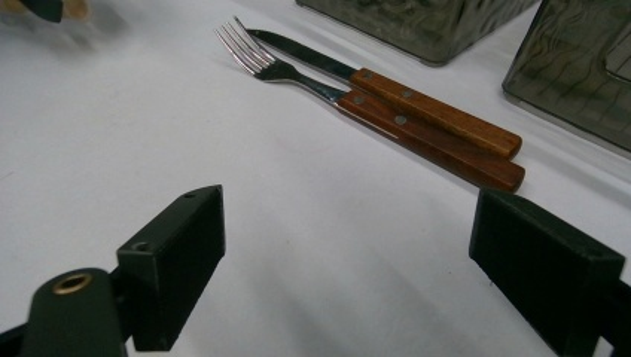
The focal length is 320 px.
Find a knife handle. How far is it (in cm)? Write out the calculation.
Position in the image: (476, 130)
Edge pixels: (351, 76), (518, 150)
Span in the image = sqrt((518 - 351)**2 + (150 - 76)**2) = 183 px
True span ~ 9.6 cm
Depth = focal length * true span / span in the image = 320 * 9.6 / 183 = 16.8 cm
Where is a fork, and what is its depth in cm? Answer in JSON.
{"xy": [478, 167], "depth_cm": 14.3}
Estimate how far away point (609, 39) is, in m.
0.135
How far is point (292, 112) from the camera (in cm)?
18.8
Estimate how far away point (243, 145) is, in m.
0.174
